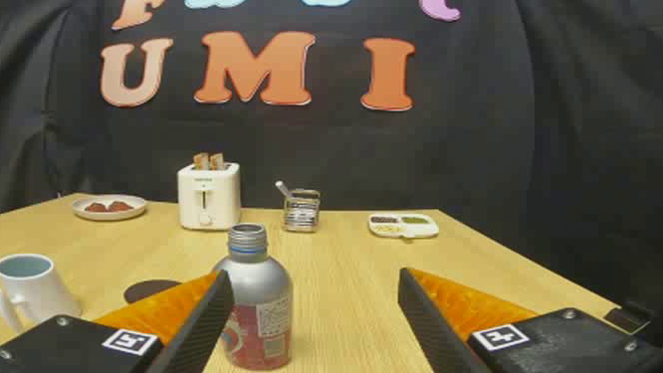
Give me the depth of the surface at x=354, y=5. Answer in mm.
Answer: 887 millimetres
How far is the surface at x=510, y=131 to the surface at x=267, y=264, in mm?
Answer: 1009 millimetres
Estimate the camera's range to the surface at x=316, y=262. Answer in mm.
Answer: 601 millimetres
